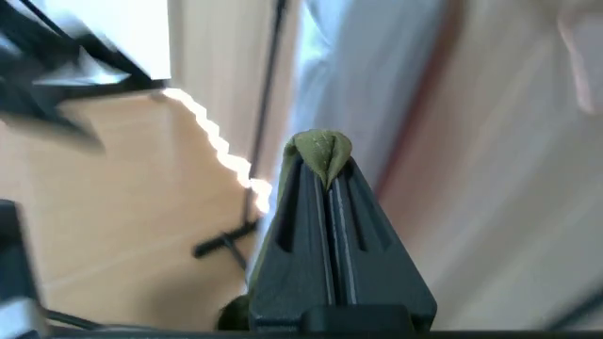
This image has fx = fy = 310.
Query: The spot at <107, 121> and the spot at <549, 213>: distance (millimetres)?
Result: 1707
Query: Ranking the spot at <553, 38> and the spot at <200, 249> by distance from the camera, which comes out farther?
Result: spot at <200, 249>
Query: Can you tell me which is farther away, the spot at <107, 121> or the spot at <539, 162>?
Result: spot at <107, 121>
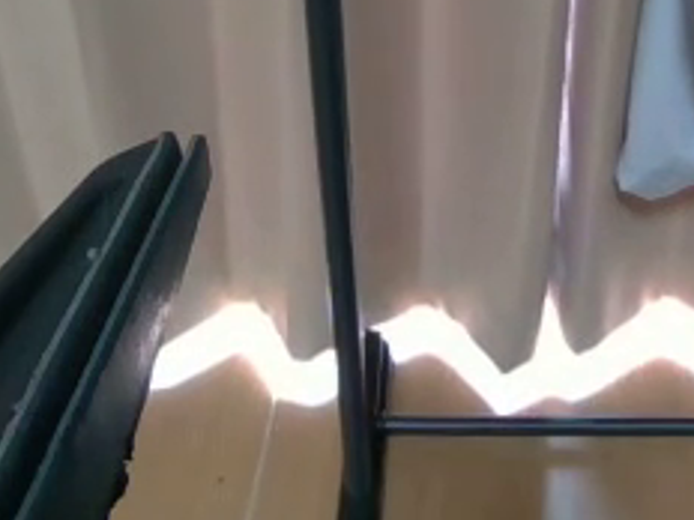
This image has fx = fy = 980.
Query: The spot at <276, 204> and the spot at <527, 58>: distance (millimetres)?
Result: 269
Query: Can you tell me which is farther away, the spot at <527, 58> or the spot at <563, 291>?
Result: spot at <563, 291>
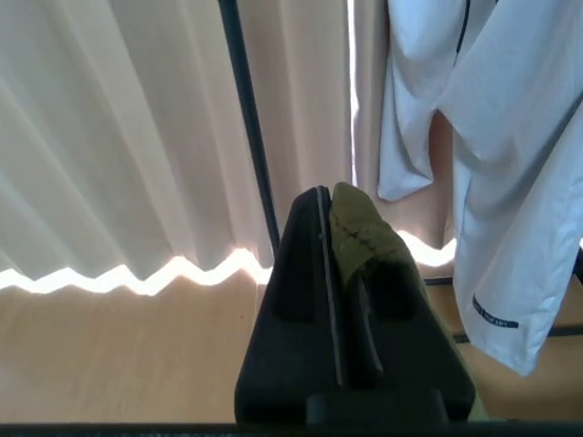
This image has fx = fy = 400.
Query: The spot at <218, 415> and the spot at <222, 330>: distance (millimetres)?
Result: 210
Query: Can you tell me which is farther away, the spot at <508, 255> or the spot at <164, 327>?
Result: spot at <164, 327>
